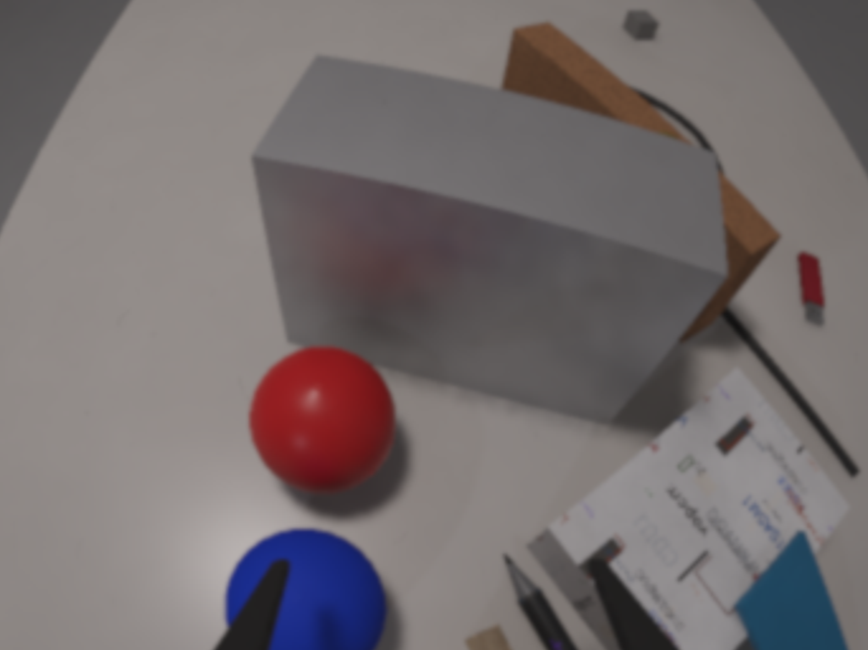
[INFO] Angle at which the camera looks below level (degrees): 57°
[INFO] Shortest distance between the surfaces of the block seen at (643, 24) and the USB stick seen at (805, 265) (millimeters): 228 mm
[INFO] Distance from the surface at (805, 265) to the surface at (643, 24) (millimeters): 240 mm
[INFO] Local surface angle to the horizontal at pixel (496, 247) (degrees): 90°
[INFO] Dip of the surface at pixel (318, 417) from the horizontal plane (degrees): 22°
